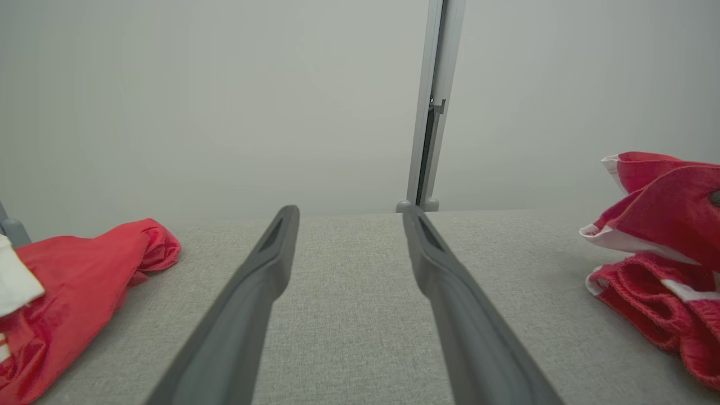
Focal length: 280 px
Distance of pixel x=412, y=368 from camera < 0.3m? (Y/N)
Y
Distance of pixel x=473, y=300 from camera < 0.1m? (Y/N)
Y
Distance of pixel x=548, y=15 from camera < 0.29m? (Y/N)
N
Distance of pixel x=487, y=152 from camera < 0.3m? (Y/N)
N
Distance of pixel x=391, y=331 from camera < 0.5m? (Y/N)
Y
Distance of pixel x=247, y=243 from camera < 0.6m? (Y/N)
Y
